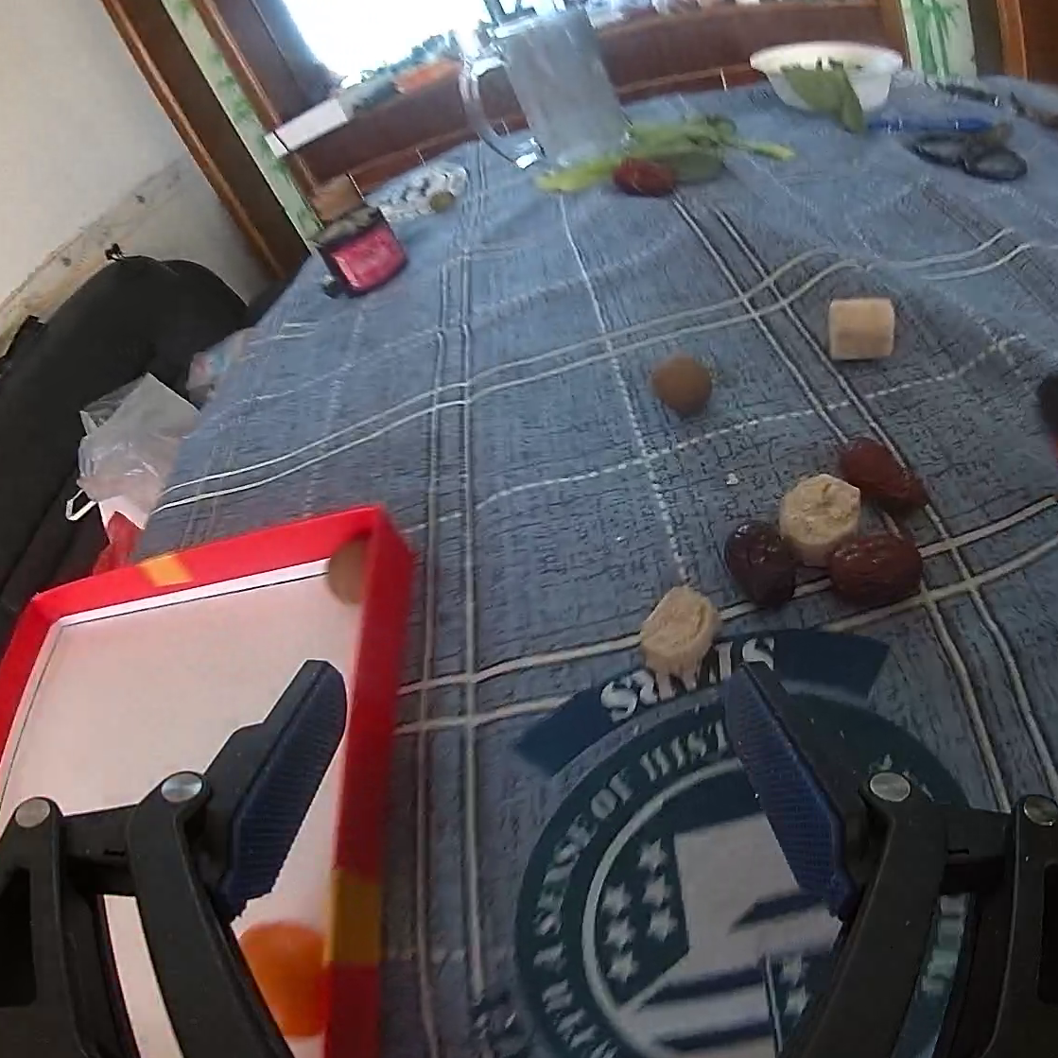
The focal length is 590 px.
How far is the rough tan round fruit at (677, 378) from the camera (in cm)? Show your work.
Actual size: about 2.4 cm
Endpoints: (658, 363), (707, 403)
Apparent size = sqrt((707 - 658)^2 + (403 - 363)^2) = 63 px
Depth = focal length * actual size / apparent size = 590 * 2.4 / 63 = 22.5 cm
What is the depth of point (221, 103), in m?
1.04
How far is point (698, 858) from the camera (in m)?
0.12
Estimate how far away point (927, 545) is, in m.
0.15
